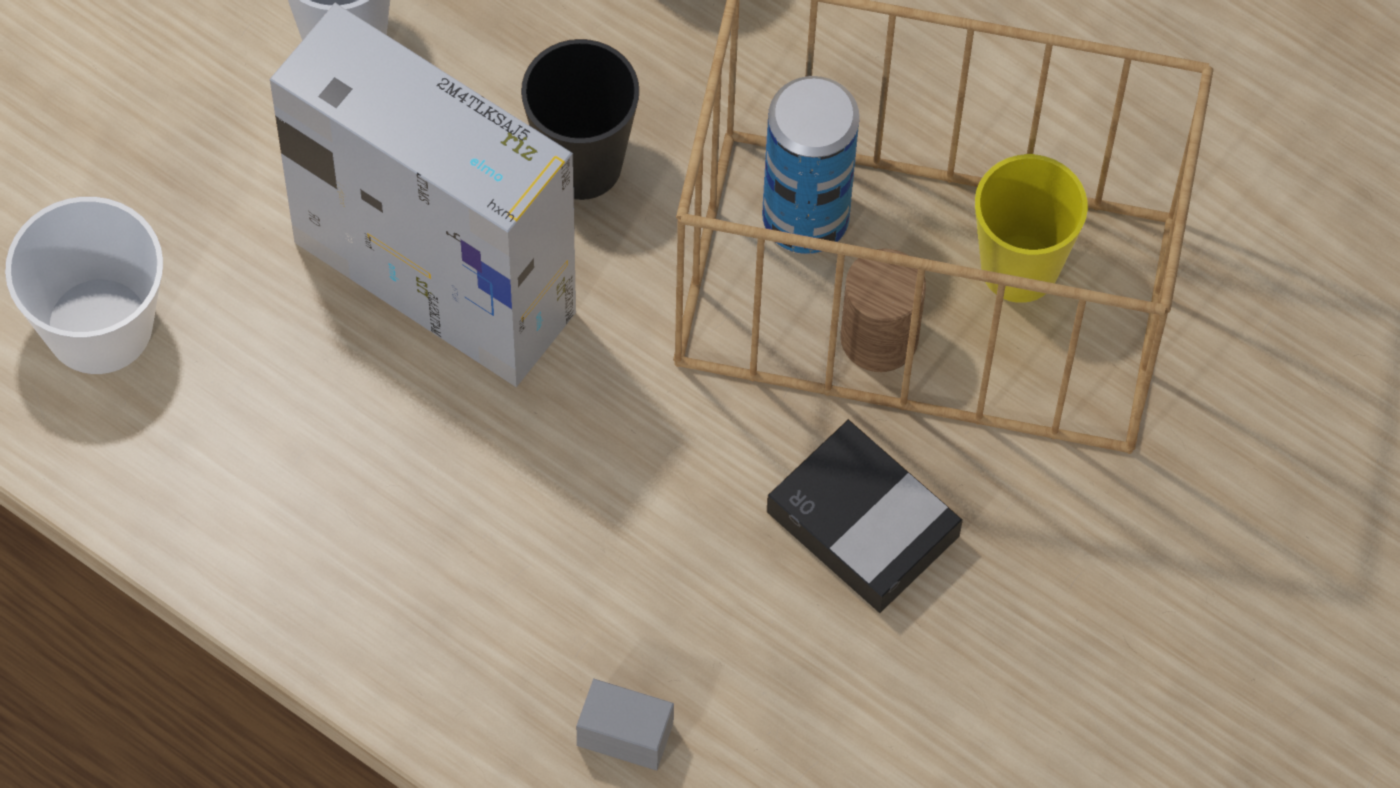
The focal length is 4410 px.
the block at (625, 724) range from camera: 2.50 m
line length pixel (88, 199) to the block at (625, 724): 0.44 m
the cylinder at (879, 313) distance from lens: 2.56 m
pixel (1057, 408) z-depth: 2.57 m
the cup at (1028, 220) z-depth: 2.65 m
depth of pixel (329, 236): 2.61 m
